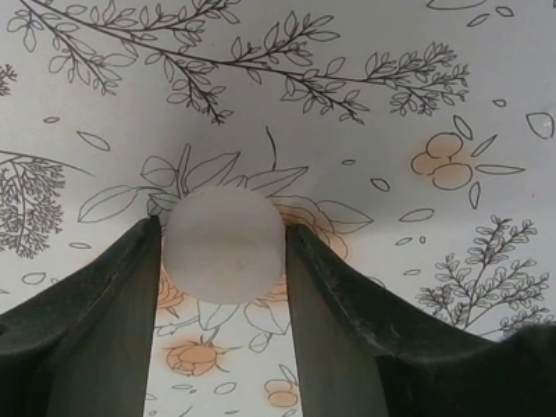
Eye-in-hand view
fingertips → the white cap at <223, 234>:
0.9 centimeters
